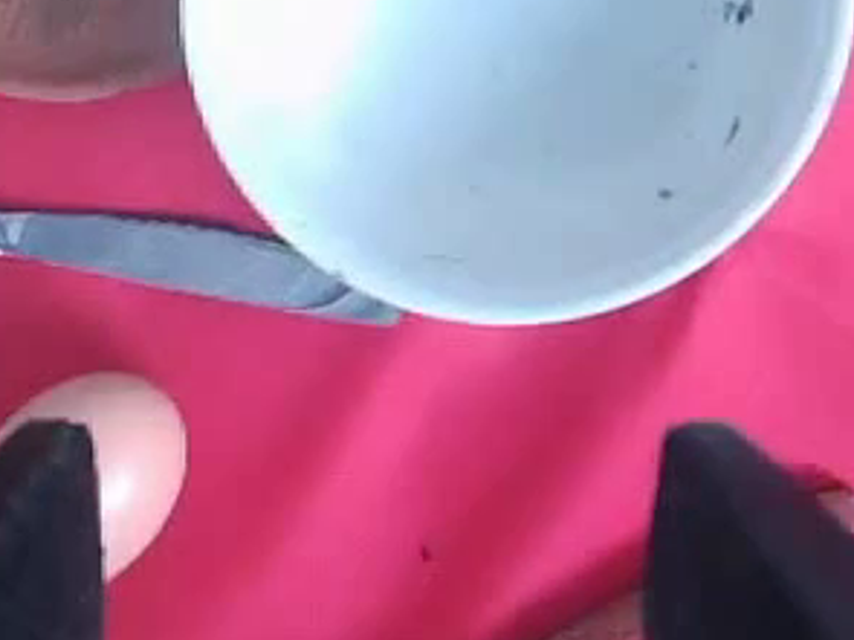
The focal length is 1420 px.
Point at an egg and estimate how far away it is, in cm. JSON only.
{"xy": [128, 415], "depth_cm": 31.4}
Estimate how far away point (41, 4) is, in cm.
34.6
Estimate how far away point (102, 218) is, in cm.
34.6
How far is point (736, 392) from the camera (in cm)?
30.1
